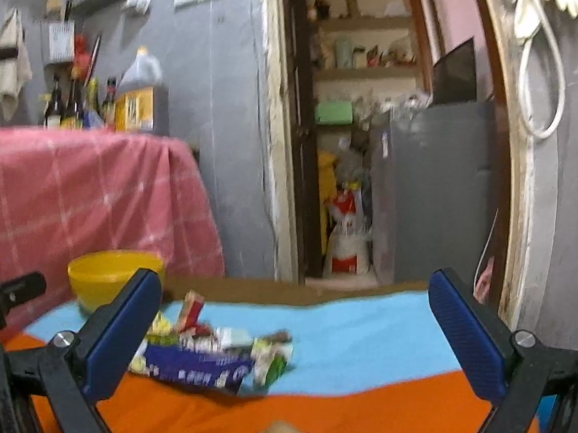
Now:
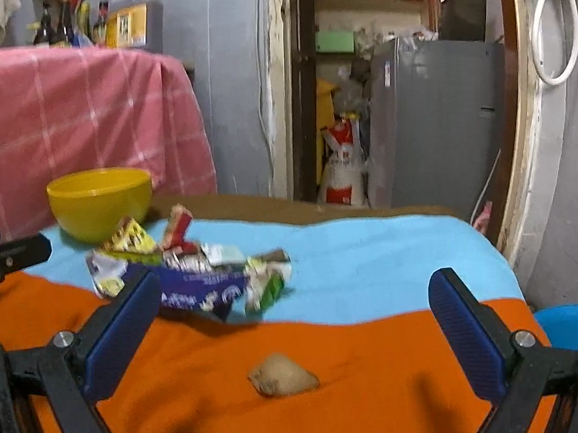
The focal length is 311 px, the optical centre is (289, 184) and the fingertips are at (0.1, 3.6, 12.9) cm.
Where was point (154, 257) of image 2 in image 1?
[170, 338]
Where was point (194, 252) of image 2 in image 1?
[207, 333]
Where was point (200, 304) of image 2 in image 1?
[214, 381]
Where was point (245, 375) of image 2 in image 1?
out of view
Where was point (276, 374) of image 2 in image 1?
out of view
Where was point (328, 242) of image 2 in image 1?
[327, 322]
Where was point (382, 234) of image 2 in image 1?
[376, 313]
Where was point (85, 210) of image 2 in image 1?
[105, 293]
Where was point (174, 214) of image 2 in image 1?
[187, 299]
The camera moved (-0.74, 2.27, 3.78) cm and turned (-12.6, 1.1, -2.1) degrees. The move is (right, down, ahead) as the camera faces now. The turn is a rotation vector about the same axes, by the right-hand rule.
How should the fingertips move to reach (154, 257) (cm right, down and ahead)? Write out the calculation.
In image 1: (170, 338)
Lens distortion: too large to triangulate
Depth ≈ 26.0 cm
Right of the camera ≈ -12.4 cm
Down from the camera ≈ 6.7 cm
Offset = (right, down, depth) - fingertips = (-12.4, 6.7, 26.0) - (0.1, 3.6, 12.9) = (-12.5, 3.1, 13.1) cm
If I closed now, would that point be between the fingertips? no
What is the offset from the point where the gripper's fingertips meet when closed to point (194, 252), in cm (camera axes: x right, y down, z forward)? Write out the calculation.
In image 1: (207, 333)
Lens distortion: too large to triangulate
Depth ≈ 26.5 cm
Right of the camera ≈ -8.5 cm
Down from the camera ≈ 6.1 cm
Offset = (right, down, depth) - fingertips = (-8.5, 6.1, 26.5) - (0.1, 3.6, 12.9) = (-8.6, 2.5, 13.6) cm
If I closed now, would that point be between the fingertips? no
